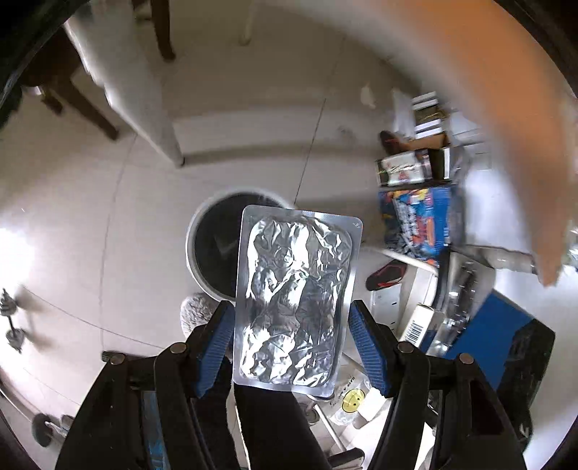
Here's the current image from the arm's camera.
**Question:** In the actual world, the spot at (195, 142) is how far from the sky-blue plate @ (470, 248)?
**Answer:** There isn't a sky-blue plate in this view.

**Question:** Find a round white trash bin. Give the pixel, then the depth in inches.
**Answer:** (213, 250), 23.1 inches

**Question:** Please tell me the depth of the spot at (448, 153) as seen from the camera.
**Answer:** about 23.0 inches

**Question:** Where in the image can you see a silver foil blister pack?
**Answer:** (294, 300)

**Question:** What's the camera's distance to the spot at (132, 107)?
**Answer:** about 7.1 inches

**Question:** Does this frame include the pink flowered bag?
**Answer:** no

